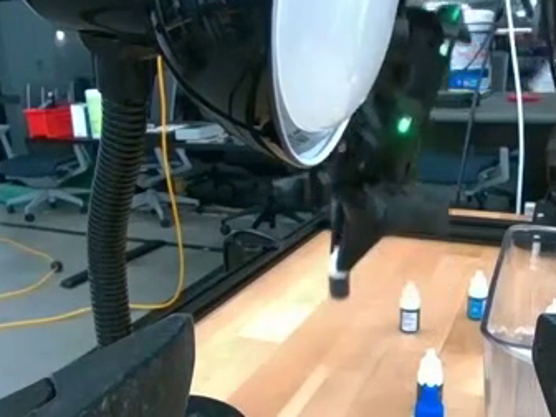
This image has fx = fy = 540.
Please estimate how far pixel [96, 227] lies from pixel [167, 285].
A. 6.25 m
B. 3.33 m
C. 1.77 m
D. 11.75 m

C. 1.77 m

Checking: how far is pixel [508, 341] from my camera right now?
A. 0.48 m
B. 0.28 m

B. 0.28 m

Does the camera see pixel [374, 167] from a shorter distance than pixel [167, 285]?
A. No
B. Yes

B. Yes

